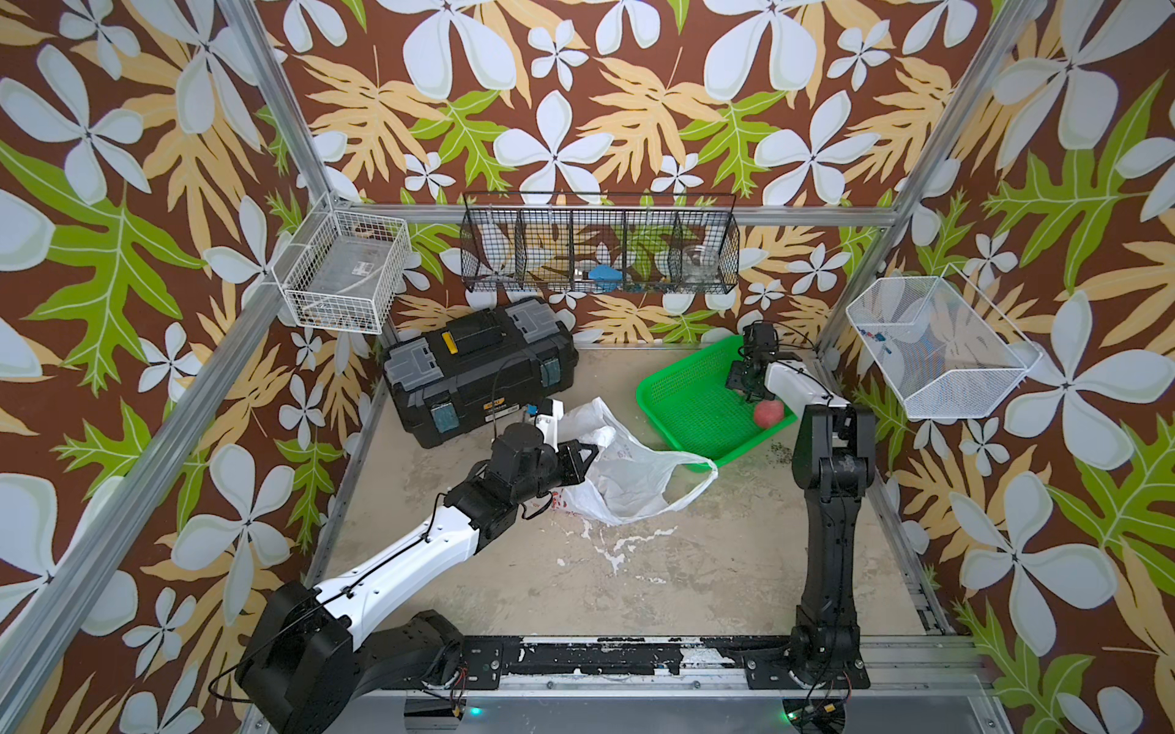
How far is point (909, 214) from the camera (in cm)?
93.7
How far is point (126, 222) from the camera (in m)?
0.527
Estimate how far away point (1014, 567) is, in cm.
69.5
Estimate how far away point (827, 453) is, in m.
0.639
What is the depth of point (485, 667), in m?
0.752
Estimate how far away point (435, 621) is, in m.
0.674
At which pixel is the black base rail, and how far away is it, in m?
(761, 663), 0.757 m
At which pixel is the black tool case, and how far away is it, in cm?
(445, 385), 92.0 cm
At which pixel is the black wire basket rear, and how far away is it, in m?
(551, 242), 0.995 m
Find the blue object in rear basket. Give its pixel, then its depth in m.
(606, 277), 0.961 m
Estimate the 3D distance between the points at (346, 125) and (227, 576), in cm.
79.3
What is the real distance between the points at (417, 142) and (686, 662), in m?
1.063
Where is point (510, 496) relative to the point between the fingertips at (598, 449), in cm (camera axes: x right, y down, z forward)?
-12.5, 4.0, -17.6
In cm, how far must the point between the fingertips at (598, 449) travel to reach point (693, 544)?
29.7
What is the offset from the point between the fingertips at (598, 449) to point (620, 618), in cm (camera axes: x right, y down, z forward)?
4.1, 30.8, 2.2
